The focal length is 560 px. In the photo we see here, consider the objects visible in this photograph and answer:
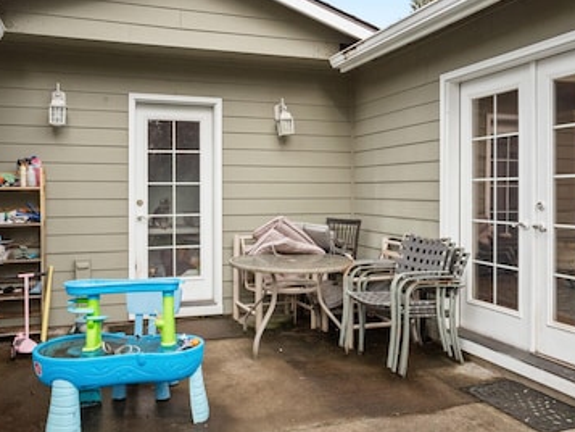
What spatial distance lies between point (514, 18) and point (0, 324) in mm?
4445

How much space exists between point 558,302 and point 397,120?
211 cm

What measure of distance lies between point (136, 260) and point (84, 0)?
2.24m

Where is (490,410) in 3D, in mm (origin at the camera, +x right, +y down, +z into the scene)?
(1095, 1038, 3094)

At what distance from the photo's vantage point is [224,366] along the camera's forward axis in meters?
3.84

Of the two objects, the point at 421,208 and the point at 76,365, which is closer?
the point at 76,365

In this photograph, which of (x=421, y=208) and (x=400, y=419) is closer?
(x=400, y=419)

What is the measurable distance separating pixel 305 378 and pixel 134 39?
2.92m

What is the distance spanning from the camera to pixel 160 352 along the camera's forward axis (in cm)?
282

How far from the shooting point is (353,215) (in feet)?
18.9

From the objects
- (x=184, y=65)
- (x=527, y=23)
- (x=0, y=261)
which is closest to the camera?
(x=527, y=23)

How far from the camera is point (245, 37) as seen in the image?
4725 mm

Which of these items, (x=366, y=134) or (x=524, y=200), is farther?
(x=366, y=134)

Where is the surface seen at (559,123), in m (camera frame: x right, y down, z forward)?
(1.65, -0.57, 3.34)

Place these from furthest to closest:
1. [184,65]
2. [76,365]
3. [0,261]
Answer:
[184,65] > [0,261] > [76,365]

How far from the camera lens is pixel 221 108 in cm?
517

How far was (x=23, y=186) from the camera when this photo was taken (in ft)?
14.3

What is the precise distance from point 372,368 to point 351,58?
8.57 feet

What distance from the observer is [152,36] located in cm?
447

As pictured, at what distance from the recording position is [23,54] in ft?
15.0

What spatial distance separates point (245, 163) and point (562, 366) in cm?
315

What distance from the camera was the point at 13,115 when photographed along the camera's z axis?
181 inches

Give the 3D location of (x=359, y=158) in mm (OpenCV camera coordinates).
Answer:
(730, -589, 5586)
